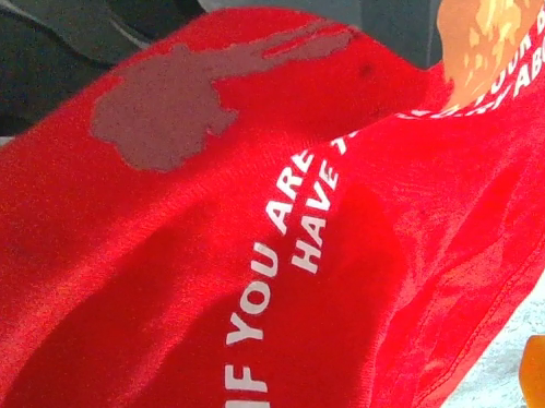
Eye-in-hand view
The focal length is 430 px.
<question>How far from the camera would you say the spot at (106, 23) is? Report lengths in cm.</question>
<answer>11.1 centimetres</answer>
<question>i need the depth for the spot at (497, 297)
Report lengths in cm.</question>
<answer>21.1 centimetres</answer>
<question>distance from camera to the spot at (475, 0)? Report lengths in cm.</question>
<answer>8.5 centimetres</answer>
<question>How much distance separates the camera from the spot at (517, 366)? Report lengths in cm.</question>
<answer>23.1 centimetres</answer>
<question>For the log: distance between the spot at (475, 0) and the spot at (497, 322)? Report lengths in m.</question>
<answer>0.182 metres</answer>
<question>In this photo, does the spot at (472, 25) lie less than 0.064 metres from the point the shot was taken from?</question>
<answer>nope</answer>
